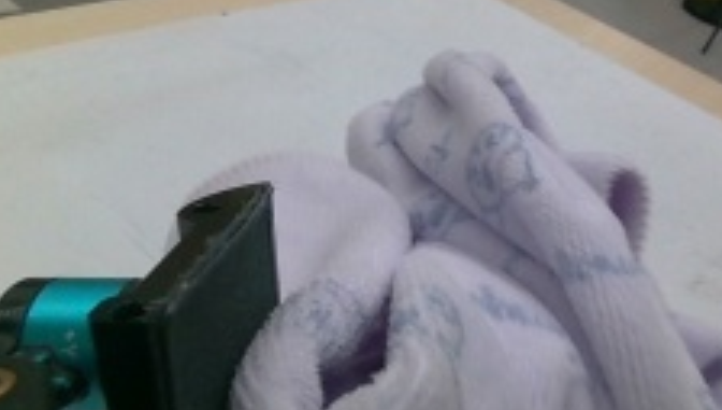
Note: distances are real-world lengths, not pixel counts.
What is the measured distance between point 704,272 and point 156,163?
0.774 ft

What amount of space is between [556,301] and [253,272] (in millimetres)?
41

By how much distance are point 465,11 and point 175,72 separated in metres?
0.21

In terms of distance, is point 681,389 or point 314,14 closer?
point 681,389

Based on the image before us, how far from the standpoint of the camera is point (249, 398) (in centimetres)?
8.1

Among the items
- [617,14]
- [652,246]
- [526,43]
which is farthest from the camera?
[617,14]

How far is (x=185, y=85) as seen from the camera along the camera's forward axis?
1.122ft

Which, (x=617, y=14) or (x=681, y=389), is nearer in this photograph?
(x=681, y=389)

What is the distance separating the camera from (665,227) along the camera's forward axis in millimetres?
312

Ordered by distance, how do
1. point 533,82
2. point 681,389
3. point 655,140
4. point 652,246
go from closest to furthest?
point 681,389 → point 652,246 → point 655,140 → point 533,82

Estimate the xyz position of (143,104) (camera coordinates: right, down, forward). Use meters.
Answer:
(-0.095, -0.044, 0.324)

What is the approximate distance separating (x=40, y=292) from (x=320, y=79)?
0.29m

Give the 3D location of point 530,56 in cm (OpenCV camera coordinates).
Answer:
(10.7, -9.3, 43.1)

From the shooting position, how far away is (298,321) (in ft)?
0.30

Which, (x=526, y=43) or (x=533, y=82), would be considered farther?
(x=526, y=43)

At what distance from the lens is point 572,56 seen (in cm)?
44.1

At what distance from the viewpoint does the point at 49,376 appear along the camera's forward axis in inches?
2.73

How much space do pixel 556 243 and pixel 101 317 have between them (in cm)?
5.7

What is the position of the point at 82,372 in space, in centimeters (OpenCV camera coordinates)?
(-2.9, 1.8, 7.9)

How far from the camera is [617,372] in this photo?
9.1cm

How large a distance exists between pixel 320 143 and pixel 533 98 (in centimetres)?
13.8

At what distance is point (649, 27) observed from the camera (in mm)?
2244

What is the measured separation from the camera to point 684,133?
38.5 cm
